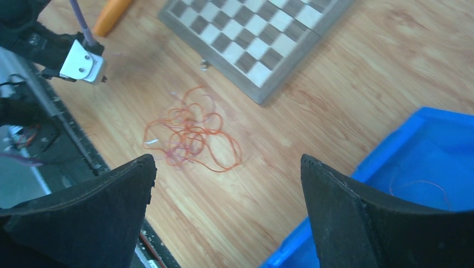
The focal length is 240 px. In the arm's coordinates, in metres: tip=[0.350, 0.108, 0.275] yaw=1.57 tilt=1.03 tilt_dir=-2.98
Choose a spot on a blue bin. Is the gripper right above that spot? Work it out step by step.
Blue bin: pixel (418, 166)
Where the gripper would land: (274, 163)
Error right in the picture ~ 0.204 m
Error up in the picture ~ -0.006 m
Picture right, in the arm's axes = (cos(yaw), sin(yaw)) = (cos(1.57), sin(1.57)) = (0.001, 1.000)
Picture up, in the arm's axes = (-sin(yaw), cos(yaw)) = (-1.000, 0.001)
Move = error right * picture right + error up * picture up = 0.204 * (0.001, 1.000) + (-0.006) * (-1.000, 0.001) = (0.006, 0.204) m
Goal = tip + move = (0.350, 0.108) + (0.006, 0.204) = (0.356, 0.312) m
Distance to move = sqrt(0.006**2 + 0.204**2) = 0.204 m
Lined up (within 0.02 m)? 0.204 >= 0.02, so no
